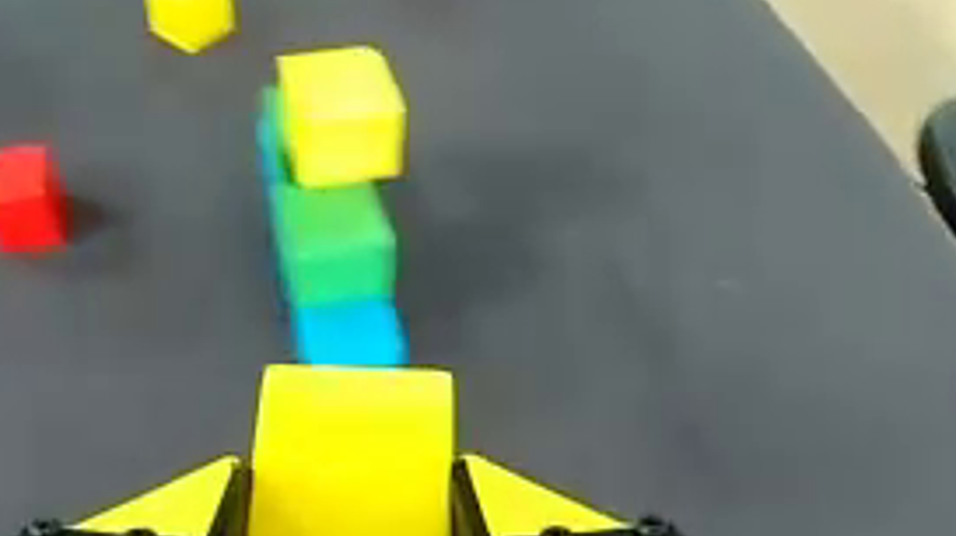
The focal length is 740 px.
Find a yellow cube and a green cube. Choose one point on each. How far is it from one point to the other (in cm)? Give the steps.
Yellow cube: pixel (341, 103), depth ≈ 21.8 cm
Green cube: pixel (334, 232), depth ≈ 22.2 cm
Gap across the image ≈ 3.9 cm
Depth gap = 22.2 − 21.8 = 0.4 cm
Total distance = √(gap across the image² + depth gap²) = √(3.9² + 0.4²) = 3.9 cm
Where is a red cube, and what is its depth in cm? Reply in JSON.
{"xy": [15, 180], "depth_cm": 27.0}
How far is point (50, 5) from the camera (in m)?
0.402
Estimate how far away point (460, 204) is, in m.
0.312
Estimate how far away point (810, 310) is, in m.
0.279
